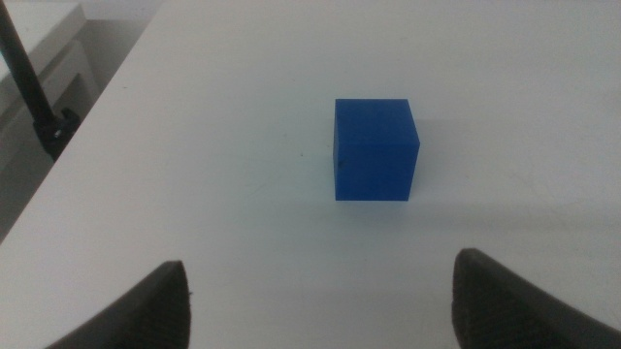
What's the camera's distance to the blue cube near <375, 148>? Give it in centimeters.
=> 25.7
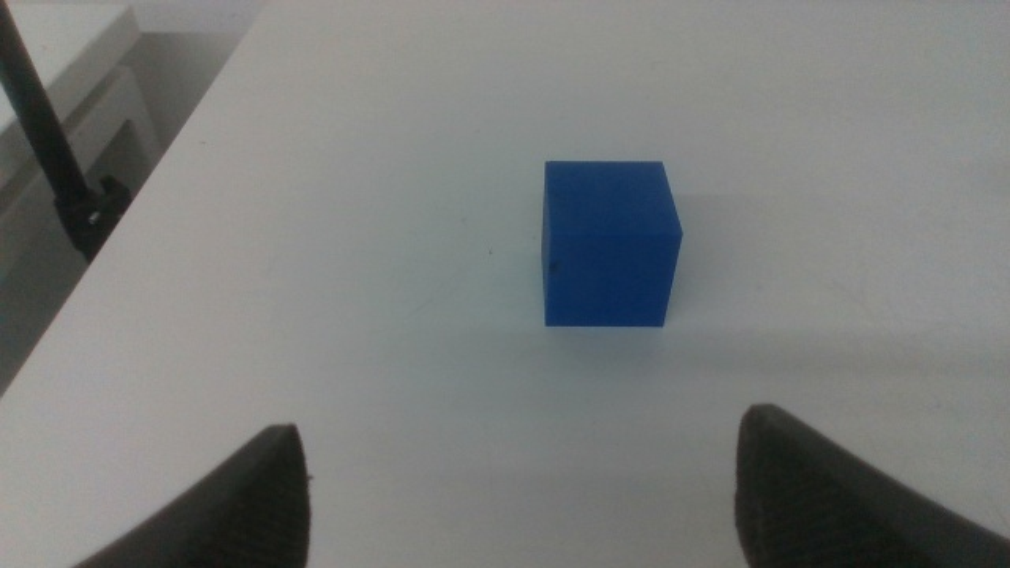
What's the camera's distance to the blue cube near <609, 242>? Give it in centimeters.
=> 25.7
